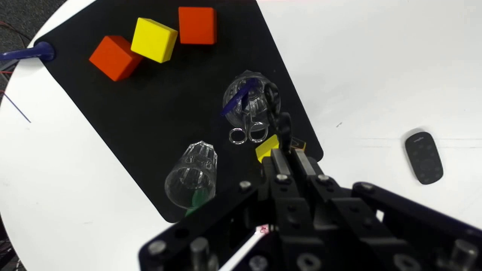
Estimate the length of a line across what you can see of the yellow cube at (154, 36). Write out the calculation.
Real size: about 5.4 cm
Edge pixels: (146, 57), (160, 23)
Size in the image = sqrt((160 - 146)^2 + (57 - 23)^2) = 37 px
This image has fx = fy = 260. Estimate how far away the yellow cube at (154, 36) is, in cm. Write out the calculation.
Depth = focal length * real size / size in the image = 260 * 5.4 / 37 = 37.9 cm
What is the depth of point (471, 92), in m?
0.45
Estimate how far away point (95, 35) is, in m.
0.43
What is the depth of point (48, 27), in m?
0.43
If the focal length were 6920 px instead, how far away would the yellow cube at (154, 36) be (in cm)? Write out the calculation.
Depth = focal length * real size / size in the image = 6920 * 5.4 / 37 = 1009.9 cm
